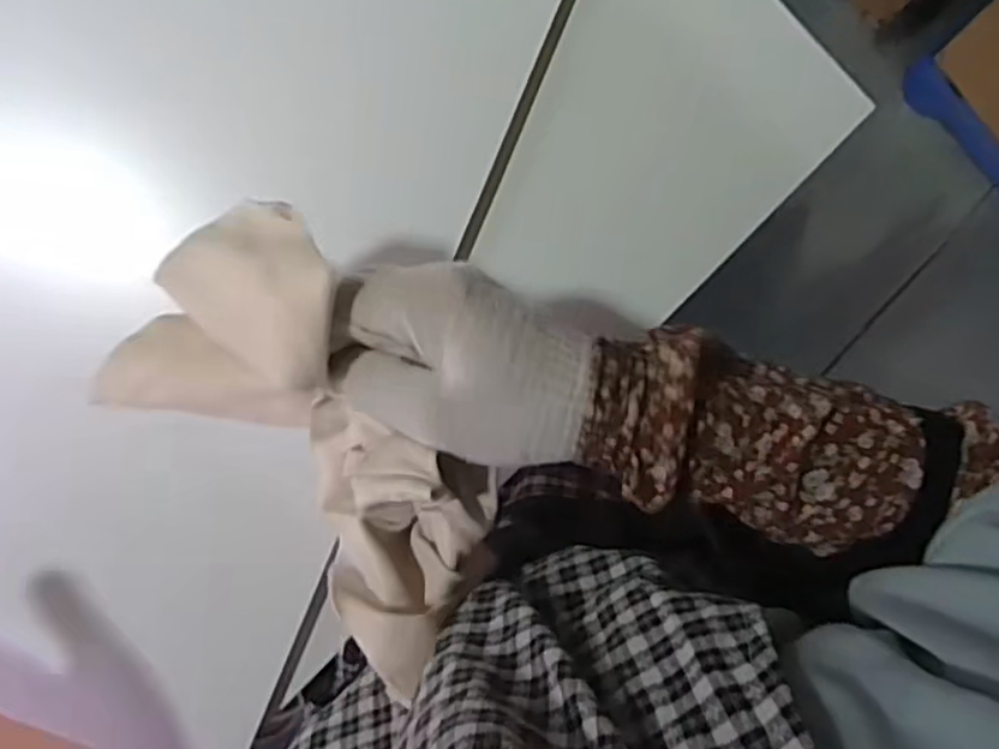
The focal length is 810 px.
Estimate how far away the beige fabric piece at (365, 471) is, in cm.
34.1
